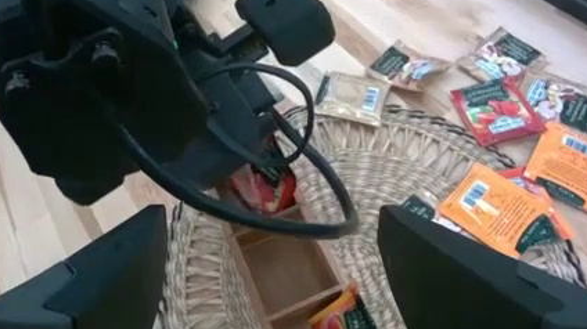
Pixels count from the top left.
(1) Which direction, right or left, do you sweep the orange sachet seen at [571, 165] to get it farther from the gripper, as the camera sees it?
Solution: right
(2) If the gripper closed right now aiming at the orange sachet seen at [571, 165], on which side of the gripper, from the camera's view, would the orange sachet seen at [571, 165] be left behind, left or right?
Solution: right
(3) If you pull the red strawberry sachet seen at [497, 114] toward the centre of the photo, on which side of it are you, right or left?
Solution: left
